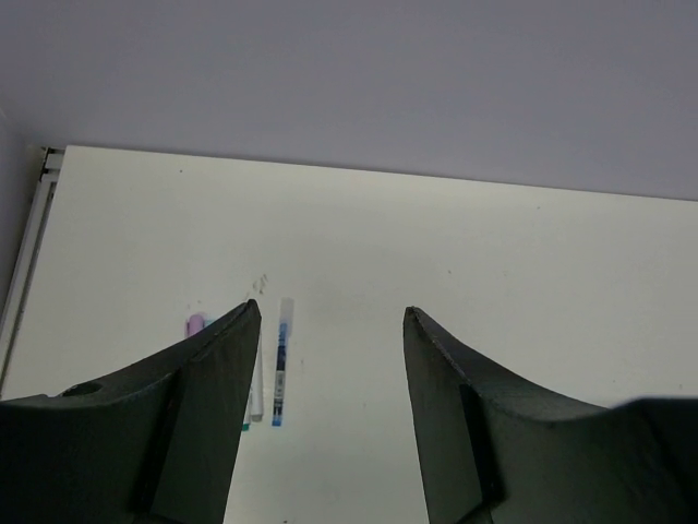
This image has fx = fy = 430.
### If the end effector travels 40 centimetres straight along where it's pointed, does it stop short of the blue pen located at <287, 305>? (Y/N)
N

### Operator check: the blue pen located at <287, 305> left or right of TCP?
For alignment with the blue pen located at <287, 305>, the direction of travel is left.

